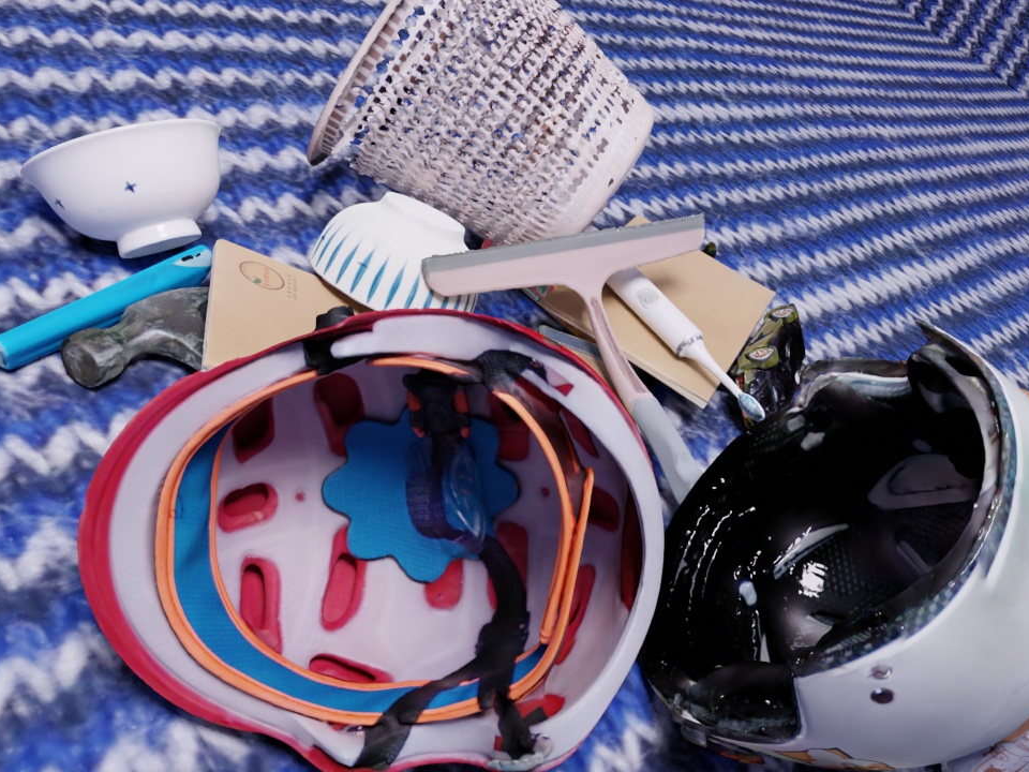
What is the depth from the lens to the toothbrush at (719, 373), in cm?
89.3
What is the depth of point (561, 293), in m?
0.801
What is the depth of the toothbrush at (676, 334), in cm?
76.2
